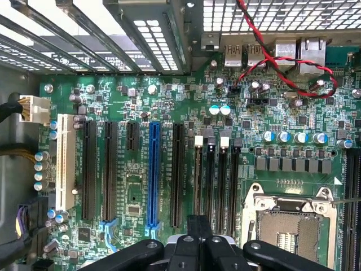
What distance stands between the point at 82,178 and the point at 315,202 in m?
0.202

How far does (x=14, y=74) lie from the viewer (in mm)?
191

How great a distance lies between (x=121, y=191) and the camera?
20.5 cm

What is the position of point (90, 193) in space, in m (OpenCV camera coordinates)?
(-0.082, 0.050, 0.202)

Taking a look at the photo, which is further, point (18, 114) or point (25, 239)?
point (18, 114)

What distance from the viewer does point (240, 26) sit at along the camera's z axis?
0.483 ft

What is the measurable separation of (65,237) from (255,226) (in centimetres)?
17.8

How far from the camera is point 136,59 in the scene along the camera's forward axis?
0.164 meters

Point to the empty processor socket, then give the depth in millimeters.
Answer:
(287, 226), 187 millimeters

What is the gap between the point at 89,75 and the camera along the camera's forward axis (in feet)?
0.674

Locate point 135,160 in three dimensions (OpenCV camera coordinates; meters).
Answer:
(-0.041, 0.020, 0.203)

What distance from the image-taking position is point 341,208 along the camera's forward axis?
0.183 meters

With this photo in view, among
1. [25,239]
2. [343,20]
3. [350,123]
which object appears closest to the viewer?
[343,20]

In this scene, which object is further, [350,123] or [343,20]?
[350,123]

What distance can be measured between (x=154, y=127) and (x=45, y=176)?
0.115 metres

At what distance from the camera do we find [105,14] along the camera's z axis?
0.101 meters

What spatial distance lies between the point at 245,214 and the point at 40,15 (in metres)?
0.195

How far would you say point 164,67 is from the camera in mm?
177
